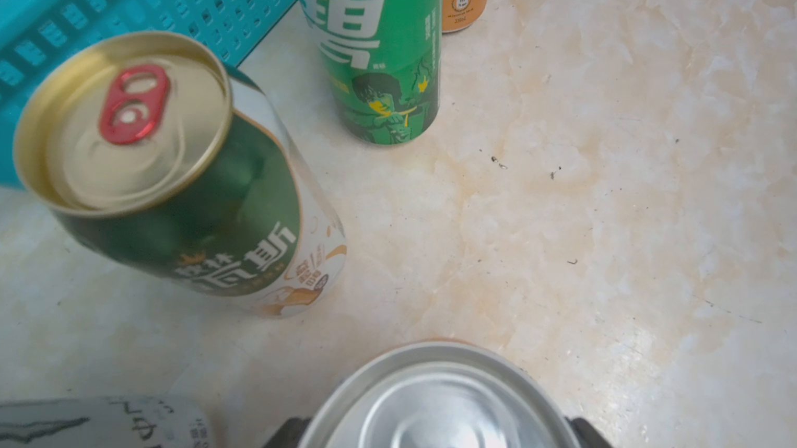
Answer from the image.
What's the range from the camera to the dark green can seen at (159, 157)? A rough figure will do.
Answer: About 0.08 meters
